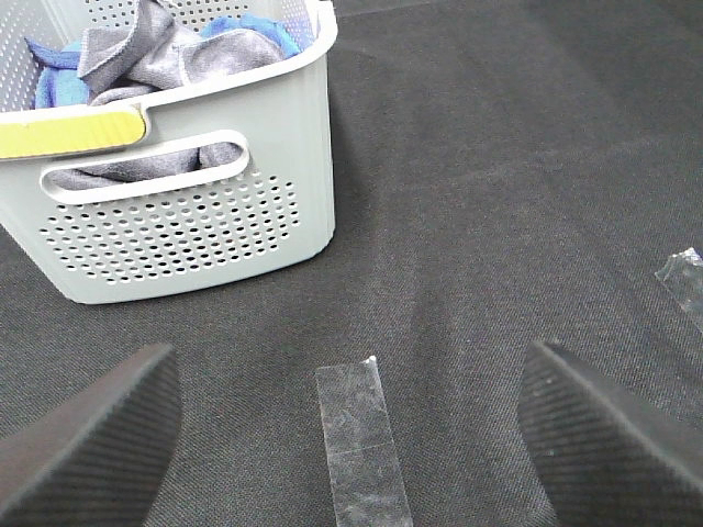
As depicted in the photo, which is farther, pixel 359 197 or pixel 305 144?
pixel 359 197

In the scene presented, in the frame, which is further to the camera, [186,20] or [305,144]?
[186,20]

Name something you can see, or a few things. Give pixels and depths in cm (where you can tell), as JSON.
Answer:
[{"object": "grey basket", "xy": [221, 231], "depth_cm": 38.8}, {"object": "bright blue cloth", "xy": [247, 24]}, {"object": "towel", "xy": [166, 49], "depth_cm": 45.8}, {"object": "black mat", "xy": [494, 165], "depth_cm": 52.3}, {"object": "clear tape strip", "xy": [354, 412]}]

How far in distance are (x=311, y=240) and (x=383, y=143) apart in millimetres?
167

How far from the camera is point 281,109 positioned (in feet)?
1.07

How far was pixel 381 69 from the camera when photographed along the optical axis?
2.084 ft

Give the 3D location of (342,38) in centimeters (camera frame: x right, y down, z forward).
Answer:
(-0.9, -25.1, 68.1)

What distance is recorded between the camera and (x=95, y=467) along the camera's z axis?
8.3cm

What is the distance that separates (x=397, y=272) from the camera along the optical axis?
1.460 ft

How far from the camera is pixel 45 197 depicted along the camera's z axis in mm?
331

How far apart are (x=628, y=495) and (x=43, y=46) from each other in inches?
23.98

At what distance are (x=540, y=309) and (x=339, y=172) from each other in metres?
0.22

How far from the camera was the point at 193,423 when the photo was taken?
0.37 m

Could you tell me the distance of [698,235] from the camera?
1.499ft

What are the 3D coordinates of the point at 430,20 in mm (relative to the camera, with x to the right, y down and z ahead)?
(104, -282, 701)

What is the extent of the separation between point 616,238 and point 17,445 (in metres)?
0.47

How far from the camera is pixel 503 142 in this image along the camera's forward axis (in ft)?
1.78
